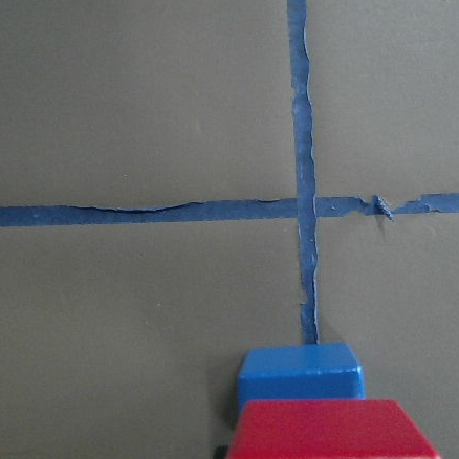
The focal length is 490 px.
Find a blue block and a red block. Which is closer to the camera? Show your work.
Blue block: pixel (315, 370), depth ≈ 19.3 cm
Red block: pixel (297, 428), depth ≈ 14.1 cm
Compare the depths: 14.1 < 19.3
Answer: red block
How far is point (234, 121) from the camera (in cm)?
24.8
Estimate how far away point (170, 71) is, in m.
0.250
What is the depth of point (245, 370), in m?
0.200
